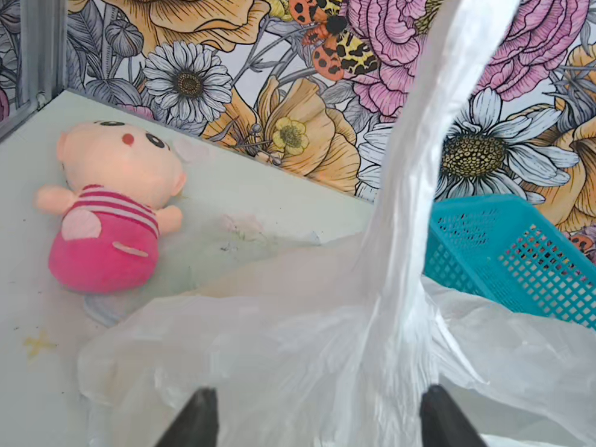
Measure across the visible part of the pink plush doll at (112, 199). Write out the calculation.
Physical size ~ 15.6 cm
Edges: (76, 290), (141, 129)
Size in the image = sqrt((141 - 76)**2 + (290 - 129)**2) = 174 px
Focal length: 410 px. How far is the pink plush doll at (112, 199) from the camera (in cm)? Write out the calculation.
Depth = focal length * physical size / size in the image = 410 * 15.6 / 174 = 36.8 cm
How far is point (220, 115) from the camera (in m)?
0.62
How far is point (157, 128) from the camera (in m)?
0.58
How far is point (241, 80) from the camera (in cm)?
59.2
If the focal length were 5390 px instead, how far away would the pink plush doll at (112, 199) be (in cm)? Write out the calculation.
Depth = focal length * physical size / size in the image = 5390 * 15.6 / 174 = 483.2 cm
